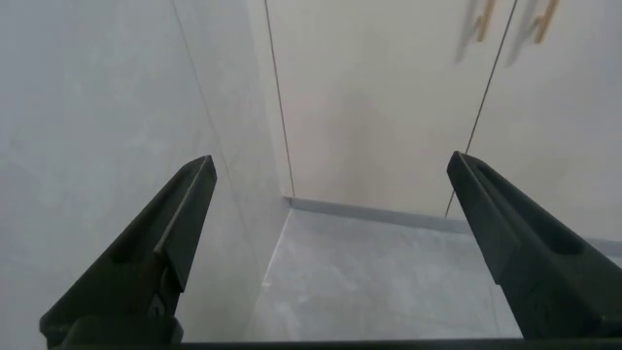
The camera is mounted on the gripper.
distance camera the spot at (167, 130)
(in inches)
16.0
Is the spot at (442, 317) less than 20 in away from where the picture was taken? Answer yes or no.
no
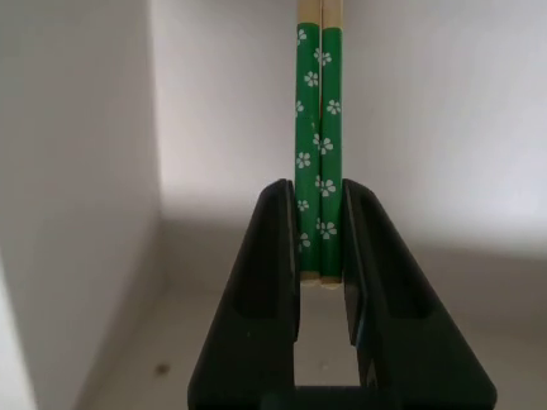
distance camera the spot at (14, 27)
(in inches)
5.6
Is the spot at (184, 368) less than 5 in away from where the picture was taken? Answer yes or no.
no
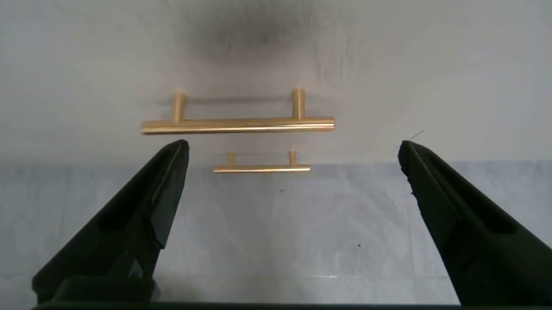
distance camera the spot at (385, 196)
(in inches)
24.7
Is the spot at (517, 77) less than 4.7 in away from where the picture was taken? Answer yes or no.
no
